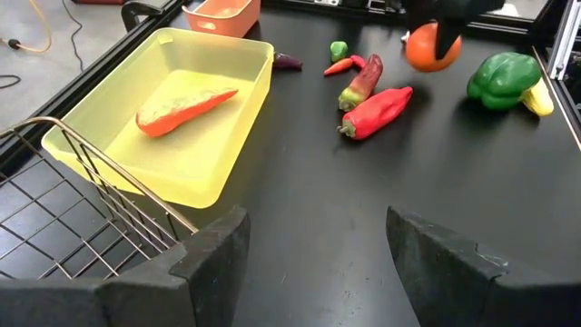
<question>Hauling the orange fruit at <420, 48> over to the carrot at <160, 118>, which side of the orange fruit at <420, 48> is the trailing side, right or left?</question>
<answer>Right.</answer>
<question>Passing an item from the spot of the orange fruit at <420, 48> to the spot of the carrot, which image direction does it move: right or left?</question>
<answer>Left.</answer>
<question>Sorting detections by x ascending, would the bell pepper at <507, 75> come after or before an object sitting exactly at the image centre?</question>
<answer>After.</answer>
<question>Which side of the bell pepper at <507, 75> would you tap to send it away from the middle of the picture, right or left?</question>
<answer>Left.</answer>
